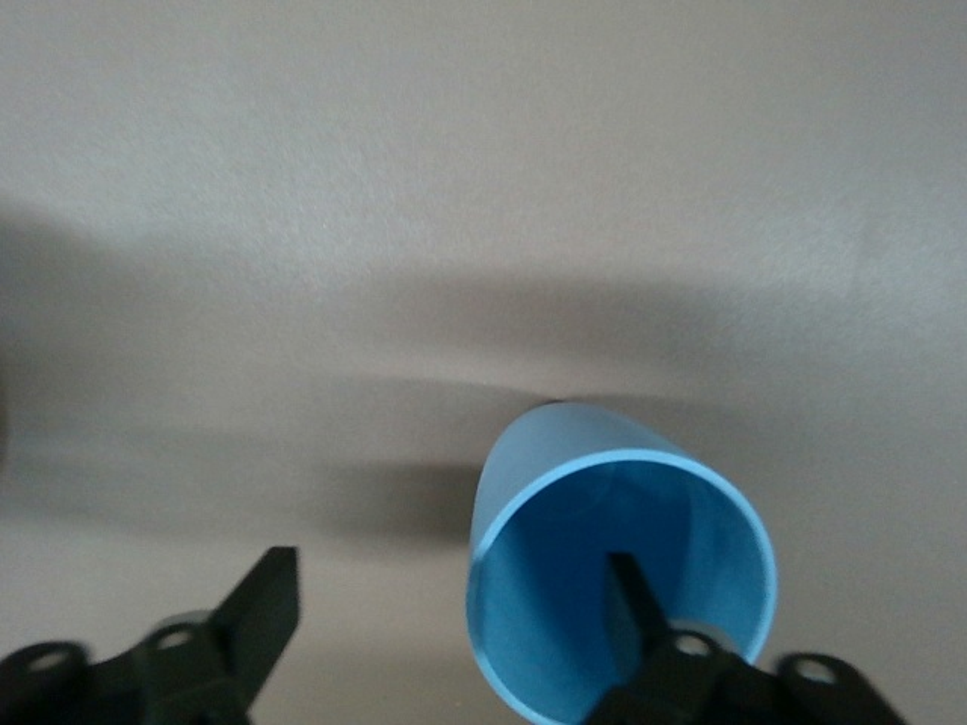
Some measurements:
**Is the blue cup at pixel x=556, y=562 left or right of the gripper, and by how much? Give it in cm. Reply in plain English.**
The arm's lateral step to align the jaws with the blue cup at pixel x=556, y=562 is 3.7 cm to the right.

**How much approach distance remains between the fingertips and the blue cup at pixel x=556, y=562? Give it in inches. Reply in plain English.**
Ignoring sideways offset, the blue cup at pixel x=556, y=562 is ahead of the fingertips along the gripper's axis by 2.5 in.

